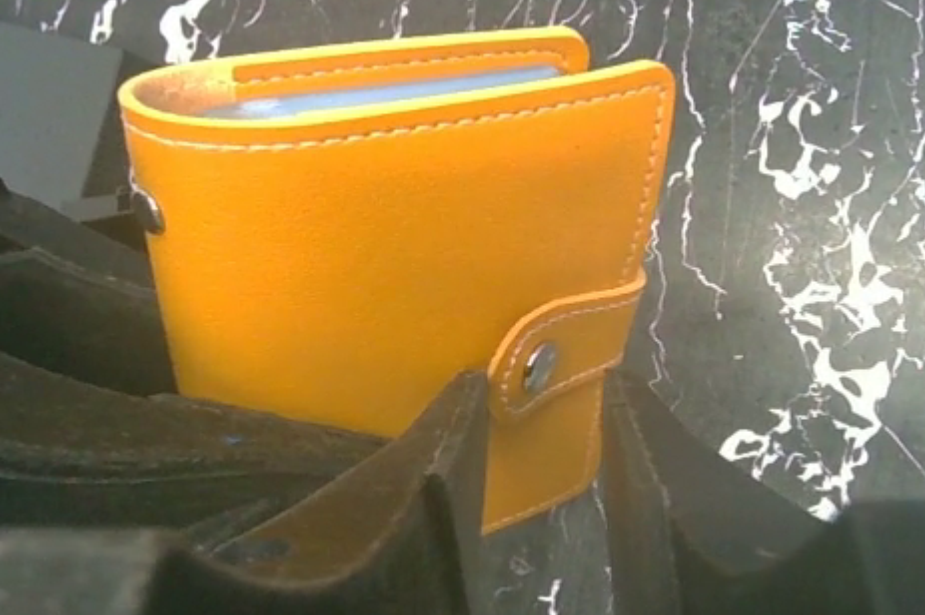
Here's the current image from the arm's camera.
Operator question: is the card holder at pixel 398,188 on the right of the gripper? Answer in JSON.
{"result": false}

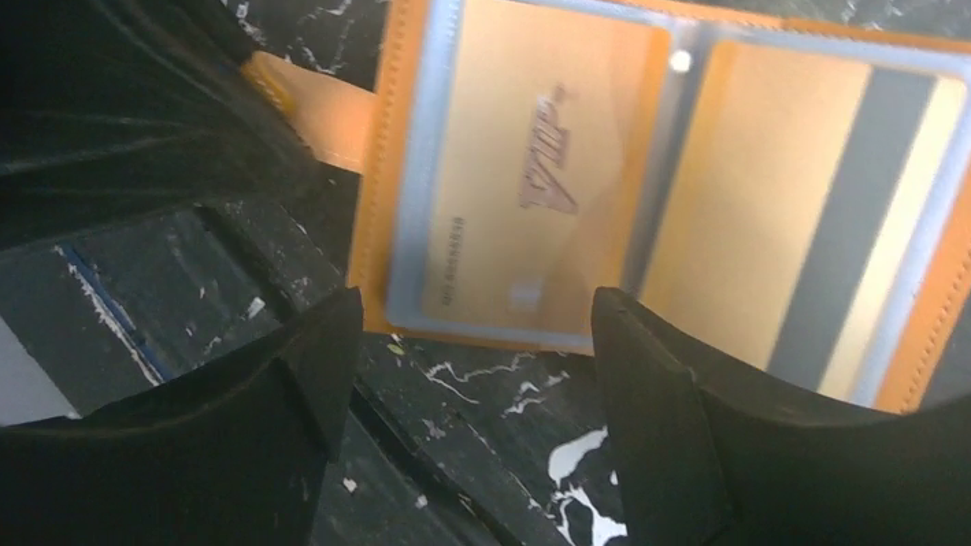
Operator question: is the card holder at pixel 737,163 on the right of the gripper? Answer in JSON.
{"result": true}

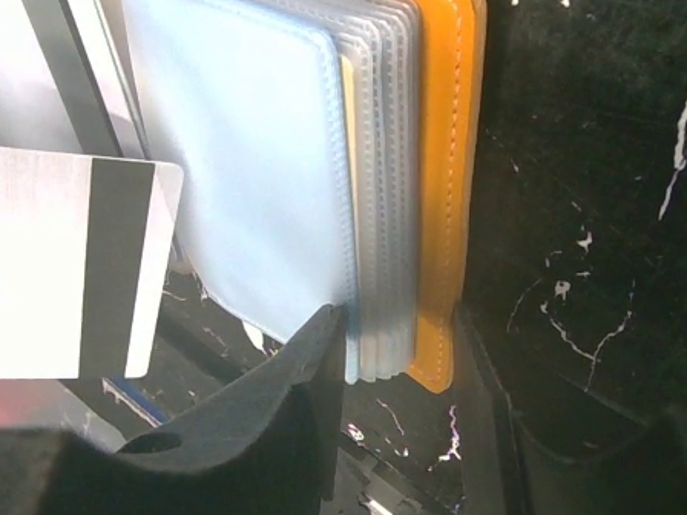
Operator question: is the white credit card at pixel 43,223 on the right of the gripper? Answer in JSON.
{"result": false}

